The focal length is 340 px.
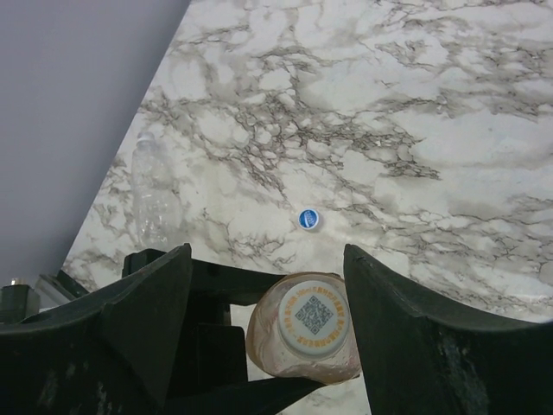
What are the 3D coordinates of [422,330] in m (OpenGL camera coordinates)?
(0.028, -0.023, -0.065)

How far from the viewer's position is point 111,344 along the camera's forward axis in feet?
0.259

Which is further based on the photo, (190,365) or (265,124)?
(265,124)

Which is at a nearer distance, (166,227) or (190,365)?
(190,365)

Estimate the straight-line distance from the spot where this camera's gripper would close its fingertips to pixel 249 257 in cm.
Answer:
34.5

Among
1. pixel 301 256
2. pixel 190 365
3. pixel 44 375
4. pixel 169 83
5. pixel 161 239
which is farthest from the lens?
pixel 169 83

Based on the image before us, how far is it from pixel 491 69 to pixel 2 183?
739mm

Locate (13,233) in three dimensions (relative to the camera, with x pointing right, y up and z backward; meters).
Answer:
(-0.463, -0.042, -0.583)

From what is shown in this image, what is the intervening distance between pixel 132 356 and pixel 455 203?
40.0 centimetres

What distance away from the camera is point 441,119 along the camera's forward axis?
1.403ft

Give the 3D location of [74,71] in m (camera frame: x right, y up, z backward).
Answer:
(-0.353, 0.239, -0.578)

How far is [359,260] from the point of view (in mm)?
120

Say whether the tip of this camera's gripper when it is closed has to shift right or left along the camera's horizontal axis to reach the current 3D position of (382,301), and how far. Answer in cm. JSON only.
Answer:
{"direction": "right", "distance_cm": 3.4}

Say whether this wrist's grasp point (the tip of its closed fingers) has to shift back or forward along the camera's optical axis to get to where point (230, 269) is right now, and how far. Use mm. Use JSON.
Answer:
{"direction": "forward", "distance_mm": 53}

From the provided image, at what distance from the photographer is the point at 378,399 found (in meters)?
0.097

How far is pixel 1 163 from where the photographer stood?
0.534 metres

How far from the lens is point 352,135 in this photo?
1.542ft

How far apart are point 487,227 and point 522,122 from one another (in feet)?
0.434

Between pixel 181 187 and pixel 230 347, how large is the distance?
39.8cm

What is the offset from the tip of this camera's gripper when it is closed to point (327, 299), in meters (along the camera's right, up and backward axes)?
(0.026, -0.017, 0.009)

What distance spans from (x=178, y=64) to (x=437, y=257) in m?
0.559

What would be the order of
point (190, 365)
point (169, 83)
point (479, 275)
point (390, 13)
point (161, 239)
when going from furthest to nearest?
point (169, 83), point (161, 239), point (390, 13), point (479, 275), point (190, 365)

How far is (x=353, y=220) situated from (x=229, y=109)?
28.4 centimetres

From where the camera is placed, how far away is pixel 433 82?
0.443m

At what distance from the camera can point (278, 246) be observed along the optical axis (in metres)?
0.475

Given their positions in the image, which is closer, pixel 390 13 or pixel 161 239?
pixel 390 13

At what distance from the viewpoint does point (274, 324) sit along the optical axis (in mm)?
170
